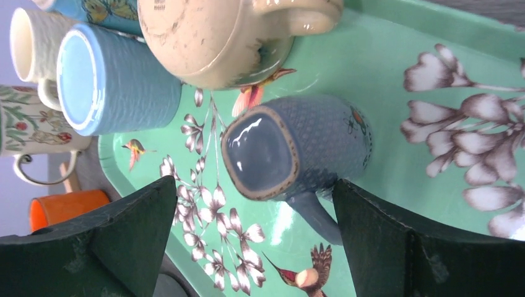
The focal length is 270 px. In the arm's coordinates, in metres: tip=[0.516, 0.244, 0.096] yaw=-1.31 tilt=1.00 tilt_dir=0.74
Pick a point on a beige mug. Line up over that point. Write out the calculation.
Beige mug: pixel (219, 43)
Going straight down, the gripper lands at: (253, 184)
Offset right in the picture: about -0.021 m
Offset up in the picture: about 0.081 m
Picture right, in the arm's axes = (cos(yaw), sin(yaw)) = (cos(-1.31), sin(-1.31)) = (0.258, -0.966)
Picture up, in the arm's axes = (-sin(yaw), cos(yaw)) = (0.966, 0.258)
Move = offset right * picture right + offset up * picture up = -0.021 * (0.258, -0.966) + 0.081 * (0.966, 0.258) = (0.073, 0.041) m
New position = tip + move = (0.516, 0.244) + (0.073, 0.041) = (0.589, 0.285) m
Length of the move = sqrt(0.073^2 + 0.041^2) = 0.084 m
Lined up before moving (within 0.02 m)? 0.084 >= 0.02, so no
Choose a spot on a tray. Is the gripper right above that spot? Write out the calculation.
Tray: pixel (412, 55)
Going straight down, the gripper lands at: (253, 184)
Offset right in the picture: about 0.070 m
Offset up in the picture: about 0.077 m
Picture right, in the arm's axes = (cos(yaw), sin(yaw)) = (cos(-1.31), sin(-1.31)) = (0.258, -0.966)
Picture up, in the arm's axes = (-sin(yaw), cos(yaw)) = (0.966, 0.258)
Move = offset right * picture right + offset up * picture up = 0.070 * (0.258, -0.966) + 0.077 * (0.966, 0.258) = (0.092, -0.048) m
New position = tip + move = (0.516, 0.244) + (0.092, -0.048) = (0.608, 0.196) m
Length of the move = sqrt(0.092^2 + (-0.048)^2) = 0.104 m
Lined up (within 0.02 m)? 0.104 >= 0.02, so no
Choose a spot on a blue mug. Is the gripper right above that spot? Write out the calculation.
Blue mug: pixel (296, 145)
Going straight down, the gripper lands at: (253, 184)
Offset right in the picture: about 0.033 m
Offset up in the picture: about 0.022 m
Picture right, in the arm's axes = (cos(yaw), sin(yaw)) = (cos(-1.31), sin(-1.31)) = (0.258, -0.966)
Picture up, in the arm's axes = (-sin(yaw), cos(yaw)) = (0.966, 0.258)
Move = offset right * picture right + offset up * picture up = 0.033 * (0.258, -0.966) + 0.022 * (0.966, 0.258) = (0.030, -0.026) m
New position = tip + move = (0.516, 0.244) + (0.030, -0.026) = (0.546, 0.218) m
Length of the move = sqrt(0.030^2 + (-0.026)^2) = 0.040 m
Lined up (within 0.02 m)? 0.040 >= 0.02, so no
